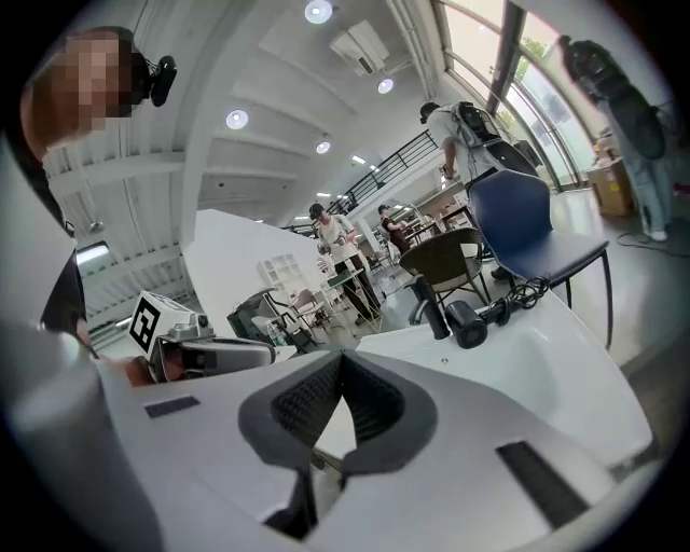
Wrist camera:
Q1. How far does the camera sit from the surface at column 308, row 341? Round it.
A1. ~88 in

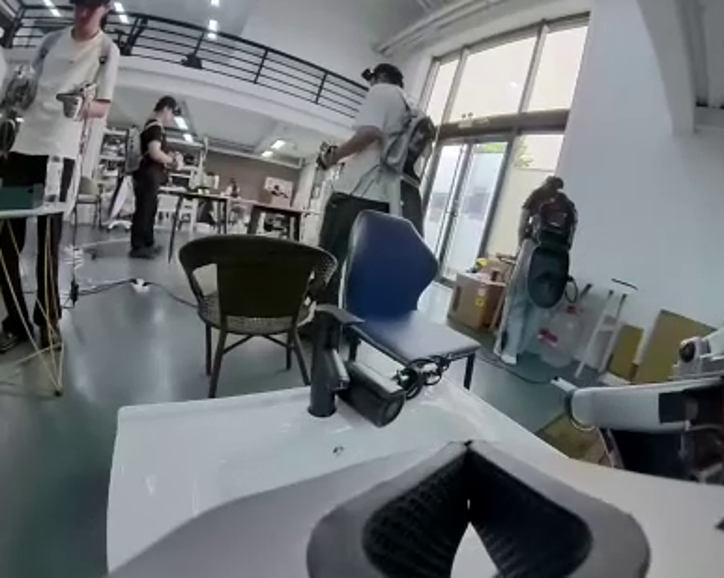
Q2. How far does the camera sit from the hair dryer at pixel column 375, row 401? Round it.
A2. ~17 in

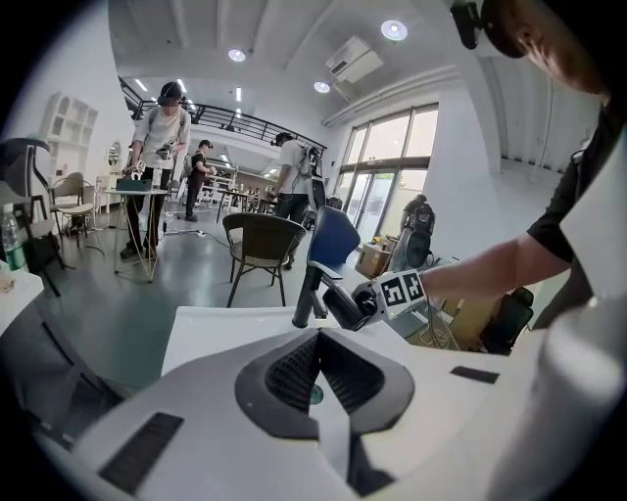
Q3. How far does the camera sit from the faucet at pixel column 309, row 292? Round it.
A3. ~13 in

